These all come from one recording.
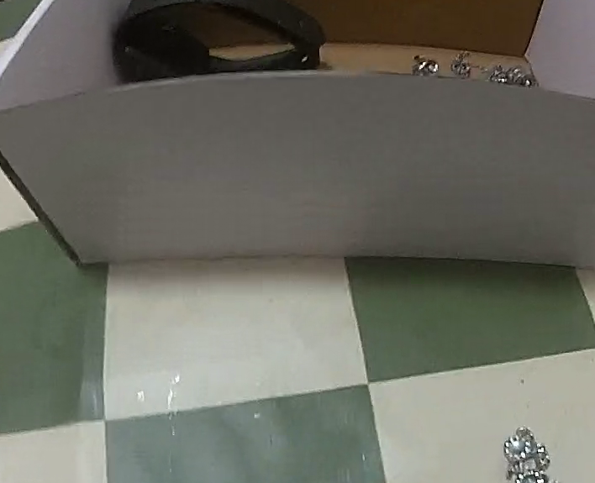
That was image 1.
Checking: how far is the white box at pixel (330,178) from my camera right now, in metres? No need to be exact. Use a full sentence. The white box at pixel (330,178) lies at roughly 0.13m from the camera.
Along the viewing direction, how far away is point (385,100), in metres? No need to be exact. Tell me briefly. The distance between the lens and point (385,100) is 0.11m.
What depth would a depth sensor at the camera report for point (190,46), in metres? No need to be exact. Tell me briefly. The camera's distance to point (190,46) comes out to 0.18m.
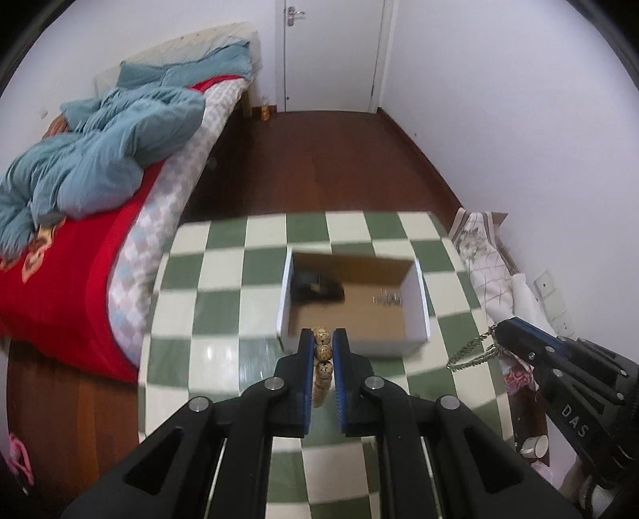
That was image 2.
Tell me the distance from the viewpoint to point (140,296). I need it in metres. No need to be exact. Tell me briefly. Point (140,296) sits 0.35m from the camera.
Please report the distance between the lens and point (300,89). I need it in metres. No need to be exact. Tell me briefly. The z-distance from the camera to point (300,89) is 1.71m.
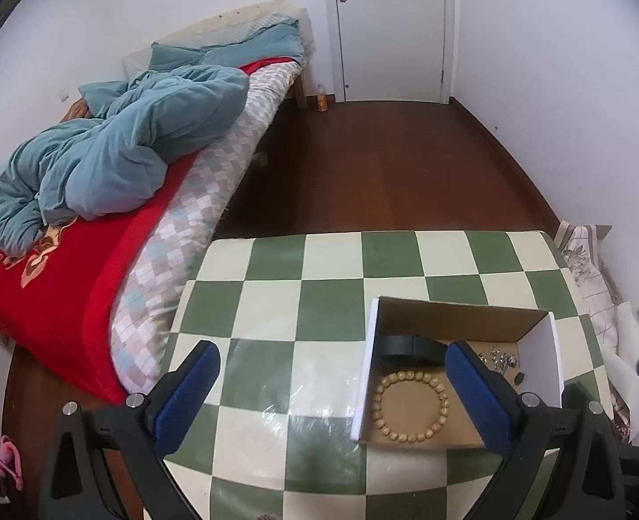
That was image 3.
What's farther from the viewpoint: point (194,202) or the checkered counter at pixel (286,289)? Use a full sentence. Comparing point (194,202) with the checkered counter at pixel (286,289), the object at greater depth is point (194,202).
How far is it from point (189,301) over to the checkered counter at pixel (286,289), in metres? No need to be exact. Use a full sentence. Measured point to point, point (189,301) and the checkered counter at pixel (286,289) are 0.14m apart.
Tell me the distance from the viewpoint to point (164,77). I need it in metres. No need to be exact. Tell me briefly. The camera depth at point (164,77) is 0.65m.
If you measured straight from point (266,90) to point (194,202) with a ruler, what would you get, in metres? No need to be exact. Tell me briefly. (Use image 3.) distance from point (266,90) to point (194,202) is roughly 0.72m
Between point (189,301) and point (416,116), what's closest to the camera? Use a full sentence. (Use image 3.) Of the two, point (189,301) and point (416,116), the one nearest the camera is point (189,301).
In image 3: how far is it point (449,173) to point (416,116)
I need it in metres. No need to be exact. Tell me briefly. The real-world distance between point (449,173) and point (416,116) is approximately 0.76m.
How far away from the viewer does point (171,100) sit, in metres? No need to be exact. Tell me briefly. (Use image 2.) Point (171,100) lies at roughly 0.54m from the camera.
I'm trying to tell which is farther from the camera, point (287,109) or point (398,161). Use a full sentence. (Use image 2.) Between point (287,109) and point (398,161), the object deeper in the scene is point (287,109).
